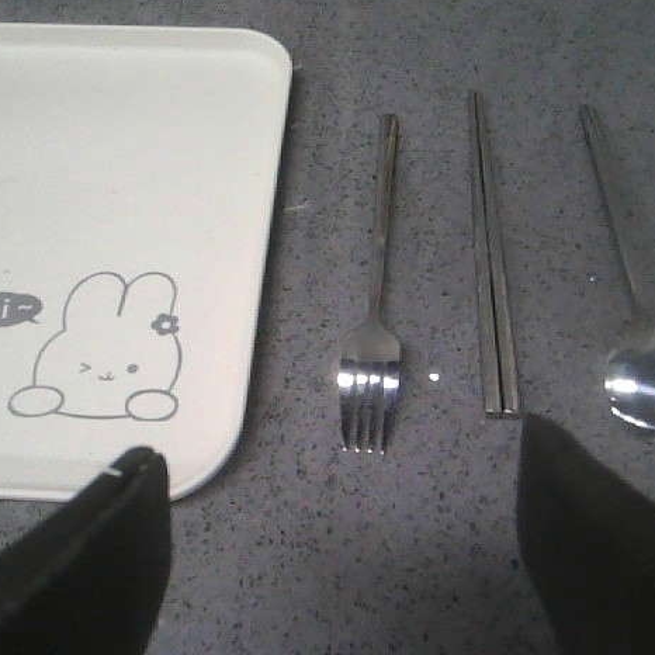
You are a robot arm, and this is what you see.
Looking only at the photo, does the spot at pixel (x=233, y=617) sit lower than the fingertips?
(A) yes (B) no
A

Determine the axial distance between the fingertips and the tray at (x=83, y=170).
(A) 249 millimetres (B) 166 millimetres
A

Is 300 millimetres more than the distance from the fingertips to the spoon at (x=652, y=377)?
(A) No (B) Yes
B

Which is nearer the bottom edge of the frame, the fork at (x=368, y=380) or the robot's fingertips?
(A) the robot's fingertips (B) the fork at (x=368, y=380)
A

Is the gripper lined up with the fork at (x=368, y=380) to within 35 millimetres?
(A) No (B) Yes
A

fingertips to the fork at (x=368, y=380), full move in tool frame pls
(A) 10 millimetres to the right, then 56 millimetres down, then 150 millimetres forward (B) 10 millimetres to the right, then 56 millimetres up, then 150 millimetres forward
A

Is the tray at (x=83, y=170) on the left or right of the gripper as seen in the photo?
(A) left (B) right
A

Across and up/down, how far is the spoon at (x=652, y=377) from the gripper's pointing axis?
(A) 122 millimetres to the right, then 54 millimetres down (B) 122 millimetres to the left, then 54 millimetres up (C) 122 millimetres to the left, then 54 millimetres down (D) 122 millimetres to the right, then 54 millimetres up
A

